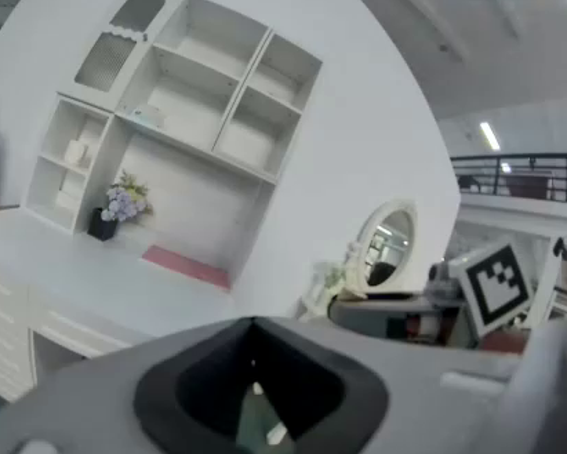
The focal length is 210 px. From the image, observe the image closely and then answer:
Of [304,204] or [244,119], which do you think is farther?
[304,204]

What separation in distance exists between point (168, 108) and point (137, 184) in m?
0.418

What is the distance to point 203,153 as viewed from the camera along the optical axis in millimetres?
792

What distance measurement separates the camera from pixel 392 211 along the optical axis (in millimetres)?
1394

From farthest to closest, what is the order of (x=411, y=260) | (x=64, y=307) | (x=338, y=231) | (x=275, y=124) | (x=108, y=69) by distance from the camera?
1. (x=411, y=260)
2. (x=338, y=231)
3. (x=275, y=124)
4. (x=108, y=69)
5. (x=64, y=307)

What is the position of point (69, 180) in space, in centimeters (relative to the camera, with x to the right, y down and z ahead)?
(-106.9, -23.3, 69.9)

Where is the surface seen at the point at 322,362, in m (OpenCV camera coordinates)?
(0.015, 0.047, 0.068)

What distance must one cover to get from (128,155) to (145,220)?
0.344 meters

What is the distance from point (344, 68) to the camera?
1136 mm

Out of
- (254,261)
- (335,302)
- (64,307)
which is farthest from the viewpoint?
(254,261)

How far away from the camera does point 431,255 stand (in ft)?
5.872

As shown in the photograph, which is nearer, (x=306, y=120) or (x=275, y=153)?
(x=275, y=153)

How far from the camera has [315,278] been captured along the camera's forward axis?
1.342 metres

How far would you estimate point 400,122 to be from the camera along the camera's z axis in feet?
4.535

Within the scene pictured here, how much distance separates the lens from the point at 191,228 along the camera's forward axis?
3.278ft

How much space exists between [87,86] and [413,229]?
81.59 inches

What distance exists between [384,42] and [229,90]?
135.9cm

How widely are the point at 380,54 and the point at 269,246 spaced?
62.19 inches

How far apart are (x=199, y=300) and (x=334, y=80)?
1396 millimetres

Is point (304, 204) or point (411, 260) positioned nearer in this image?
point (304, 204)

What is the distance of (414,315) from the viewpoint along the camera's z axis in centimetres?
17.9

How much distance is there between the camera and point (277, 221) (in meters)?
1.162

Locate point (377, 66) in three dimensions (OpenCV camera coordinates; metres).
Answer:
(0.713, -1.108, 1.229)
